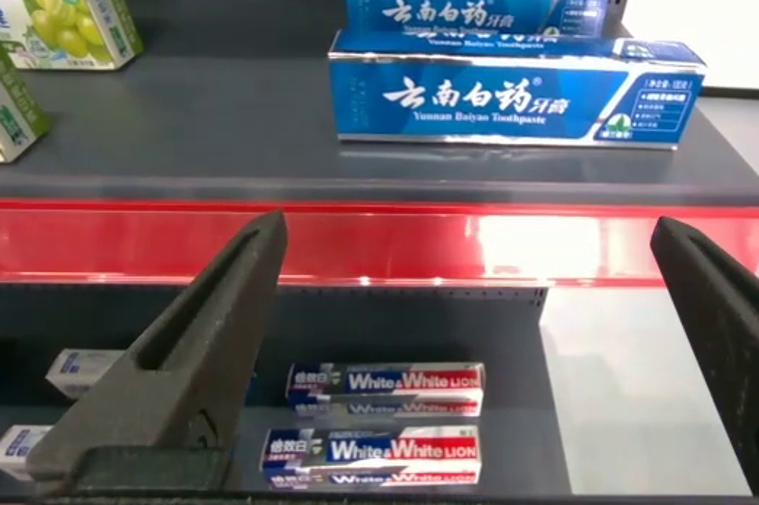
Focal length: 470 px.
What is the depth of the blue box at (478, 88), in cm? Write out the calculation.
Physical size ~ 18.1 cm
Opposite edges: (333, 85), (697, 94)
Size in pixels = sqrt((697 - 333)**2 + (94 - 85)**2) = 364 px
Depth = focal length * physical size / size in pixels = 470 * 18.1 / 364 = 23.4 cm
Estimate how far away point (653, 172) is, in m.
0.23
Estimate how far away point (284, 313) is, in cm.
65.7
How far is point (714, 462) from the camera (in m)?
1.08
